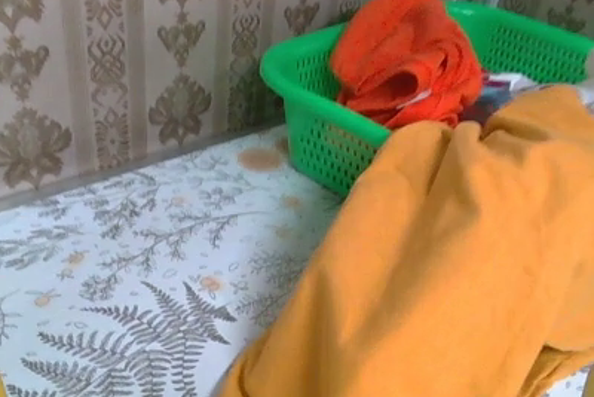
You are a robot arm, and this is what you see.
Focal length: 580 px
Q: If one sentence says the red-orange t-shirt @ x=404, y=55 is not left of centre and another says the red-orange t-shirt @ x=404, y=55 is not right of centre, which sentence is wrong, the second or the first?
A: the second
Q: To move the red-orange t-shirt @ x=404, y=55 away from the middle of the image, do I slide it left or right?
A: right
